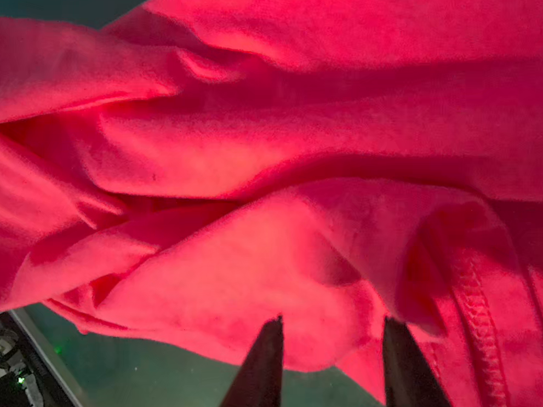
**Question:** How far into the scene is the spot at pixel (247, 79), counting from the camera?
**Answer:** 141 millimetres

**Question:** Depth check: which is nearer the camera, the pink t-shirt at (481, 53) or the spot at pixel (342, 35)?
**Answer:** the pink t-shirt at (481, 53)

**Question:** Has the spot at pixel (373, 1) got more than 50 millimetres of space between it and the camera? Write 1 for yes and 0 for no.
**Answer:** 1

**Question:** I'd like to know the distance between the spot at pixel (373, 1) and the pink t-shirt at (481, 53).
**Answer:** 36 millimetres

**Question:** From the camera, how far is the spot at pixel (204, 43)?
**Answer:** 151 millimetres

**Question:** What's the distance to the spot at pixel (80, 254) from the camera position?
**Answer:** 180 millimetres

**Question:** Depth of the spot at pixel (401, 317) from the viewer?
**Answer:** 108 millimetres

